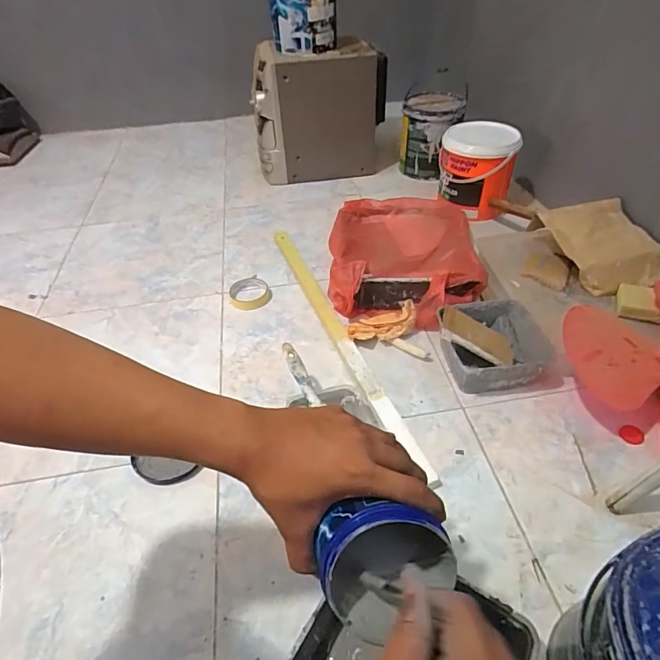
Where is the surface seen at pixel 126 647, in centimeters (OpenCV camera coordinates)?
(-23.3, 36.3, 49.6)

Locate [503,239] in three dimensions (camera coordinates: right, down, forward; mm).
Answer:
(388, -203, 972)

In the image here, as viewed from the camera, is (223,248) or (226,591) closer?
(226,591)

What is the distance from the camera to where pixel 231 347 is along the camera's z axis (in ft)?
2.76

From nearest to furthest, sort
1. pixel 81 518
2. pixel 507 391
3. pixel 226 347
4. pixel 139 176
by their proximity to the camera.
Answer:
pixel 81 518
pixel 507 391
pixel 226 347
pixel 139 176

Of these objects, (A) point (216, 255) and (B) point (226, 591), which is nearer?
(B) point (226, 591)

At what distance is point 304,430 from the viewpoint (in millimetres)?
348

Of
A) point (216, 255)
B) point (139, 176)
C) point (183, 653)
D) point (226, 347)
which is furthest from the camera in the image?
point (139, 176)

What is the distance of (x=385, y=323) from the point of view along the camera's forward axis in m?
0.83

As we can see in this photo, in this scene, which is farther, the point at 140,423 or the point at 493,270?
the point at 493,270

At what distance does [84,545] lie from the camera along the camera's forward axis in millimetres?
579

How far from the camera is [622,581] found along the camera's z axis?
0.35m

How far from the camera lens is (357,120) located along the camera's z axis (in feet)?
4.27

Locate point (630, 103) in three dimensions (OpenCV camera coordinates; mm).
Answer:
(615, -464, 888)

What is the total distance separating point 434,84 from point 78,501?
1342mm

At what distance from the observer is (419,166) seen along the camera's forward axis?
133.3 centimetres

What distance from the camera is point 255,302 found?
934 mm

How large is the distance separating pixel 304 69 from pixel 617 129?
780 millimetres

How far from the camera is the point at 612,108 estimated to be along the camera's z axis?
929 mm

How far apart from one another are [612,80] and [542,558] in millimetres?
919

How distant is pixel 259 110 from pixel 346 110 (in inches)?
10.13

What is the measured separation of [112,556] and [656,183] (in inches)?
49.56

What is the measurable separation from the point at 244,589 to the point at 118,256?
877mm
